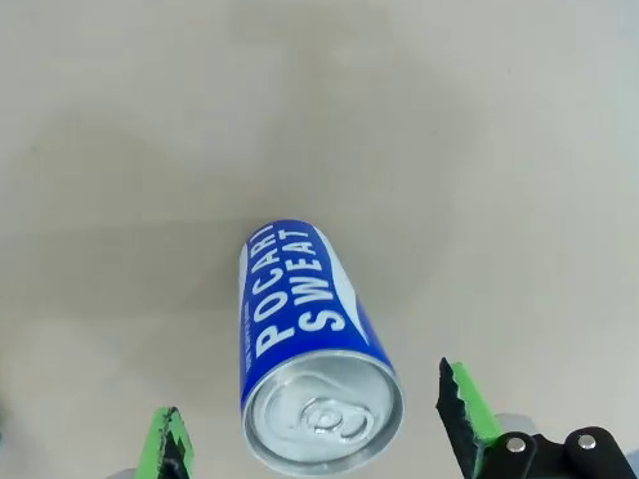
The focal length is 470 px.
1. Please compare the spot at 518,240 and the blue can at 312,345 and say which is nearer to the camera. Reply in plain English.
The blue can at 312,345, by the look of it.
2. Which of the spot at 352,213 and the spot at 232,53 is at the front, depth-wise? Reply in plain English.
The spot at 232,53, by the look of it.
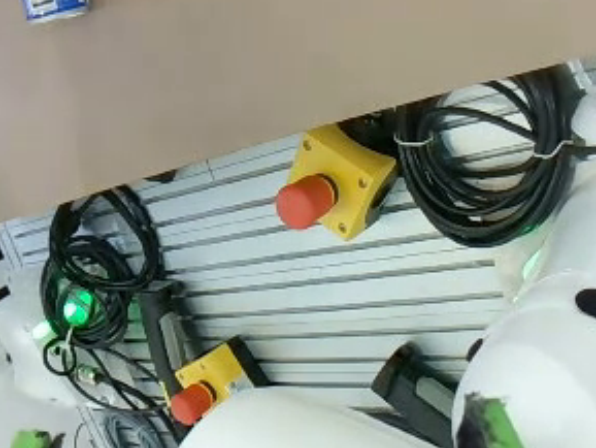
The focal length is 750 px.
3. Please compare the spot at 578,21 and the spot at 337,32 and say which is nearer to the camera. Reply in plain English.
The spot at 578,21, by the look of it.
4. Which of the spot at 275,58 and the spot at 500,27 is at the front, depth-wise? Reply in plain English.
The spot at 500,27, by the look of it.
